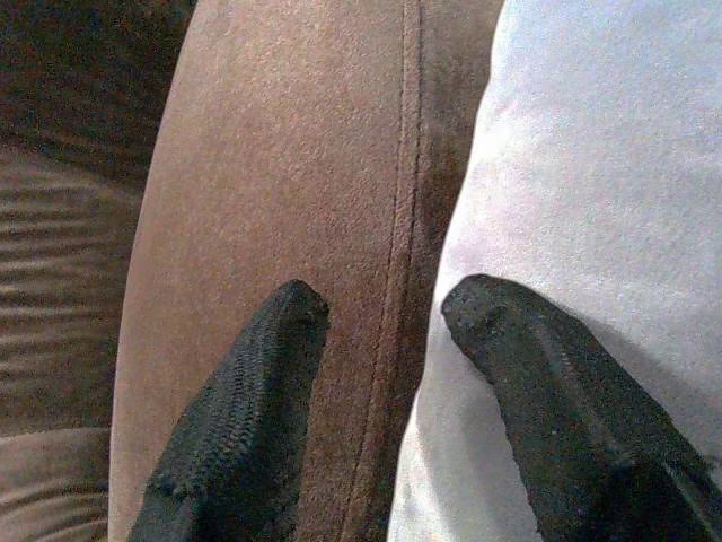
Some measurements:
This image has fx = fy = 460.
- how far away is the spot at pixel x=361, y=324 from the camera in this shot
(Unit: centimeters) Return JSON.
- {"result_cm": 16}
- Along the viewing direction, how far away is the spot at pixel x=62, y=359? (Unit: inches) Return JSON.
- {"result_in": 21}
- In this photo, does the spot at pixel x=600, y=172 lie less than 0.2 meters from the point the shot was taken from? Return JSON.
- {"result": true}
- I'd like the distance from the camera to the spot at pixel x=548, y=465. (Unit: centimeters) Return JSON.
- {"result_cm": 7}
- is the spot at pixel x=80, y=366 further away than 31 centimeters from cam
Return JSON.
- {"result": true}
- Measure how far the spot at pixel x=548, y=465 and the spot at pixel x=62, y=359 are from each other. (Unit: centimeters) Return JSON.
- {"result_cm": 59}
